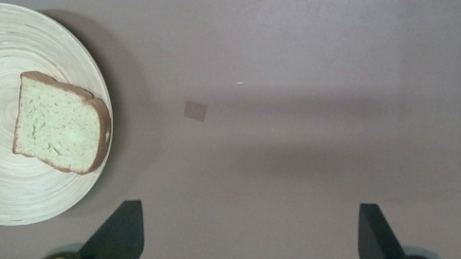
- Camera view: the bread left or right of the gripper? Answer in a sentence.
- To center on the bread, the arm must translate left.
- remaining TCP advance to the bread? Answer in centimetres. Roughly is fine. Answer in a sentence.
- The forward offset of the bread from the gripper's fingertips along the approach axis is 31 cm.
